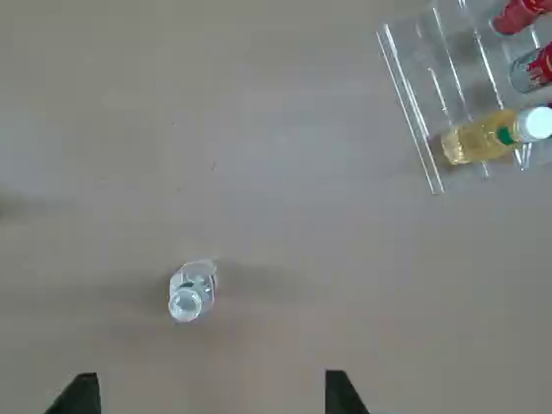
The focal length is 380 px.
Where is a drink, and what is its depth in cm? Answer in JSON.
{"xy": [530, 71], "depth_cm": 52.5}
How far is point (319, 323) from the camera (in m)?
0.676
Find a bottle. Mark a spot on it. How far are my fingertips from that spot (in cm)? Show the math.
Where the fingertips would meet: pixel (215, 373), depth ~ 15.6 cm
Bottle: pixel (487, 139), depth ~ 53.0 cm
Ahead = object depth - fingertip depth = 53.0 - 15.6 = 37.4 cm
Right of the fingertips ~ 35.8 cm
Down from the fingertips ~ -19.4 cm
Distance = sqrt(ahead**2 + right**2 + down**2) = sqrt(37.4**2 + 35.8**2 + (-19.4)**2) = 55.3 cm
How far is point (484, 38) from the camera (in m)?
0.618
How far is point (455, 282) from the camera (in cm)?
66.1
